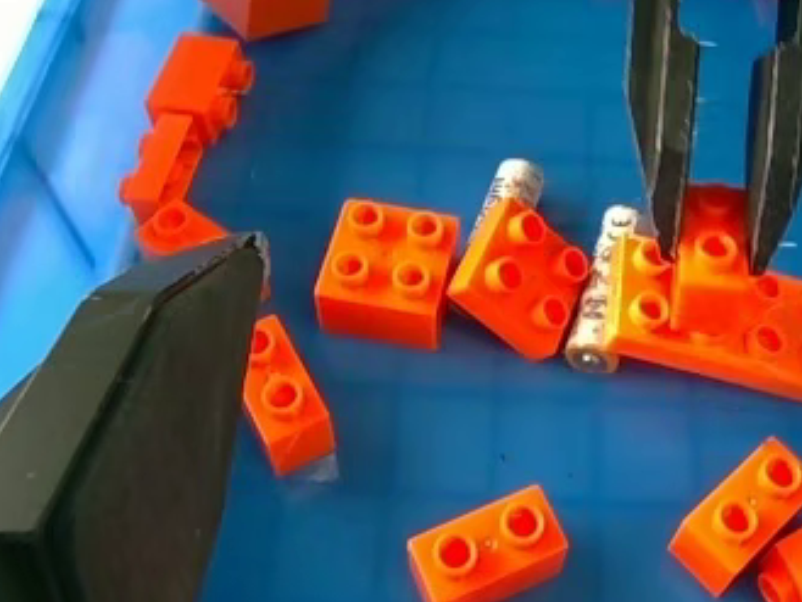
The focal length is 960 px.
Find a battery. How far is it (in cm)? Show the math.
Pixel: (588, 352)
Edges: (589, 372), (615, 206)
Span in pixels = √((615 - 589)² + (372 - 206)²) = 168 px
True span ≈ 4.2 cm
Depth = focal length × true span / span in pixels = 960 × 4.2 / 168 = 24.0 cm
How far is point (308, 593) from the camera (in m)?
0.192
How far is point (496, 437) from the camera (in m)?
0.215
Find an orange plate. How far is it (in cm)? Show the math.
Pixel: (500, 547)
Edges: (416, 587), (560, 525)
Span in pixels = √((560 - 416)² + (587 - 525)²) = 157 px
True span ≈ 3.0 cm
Depth = focal length × true span / span in pixels = 960 × 3.0 / 157 = 18.3 cm
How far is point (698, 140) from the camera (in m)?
0.270
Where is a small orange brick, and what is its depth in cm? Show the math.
Pixel: (518, 279)
Edges: (474, 242), (571, 315)
Span in pixels = √((571 - 474)² + (315 - 242)²) = 121 px
True span ≈ 2.8 cm
Depth = focal length × true span / span in pixels = 960 × 2.8 / 121 = 22.2 cm
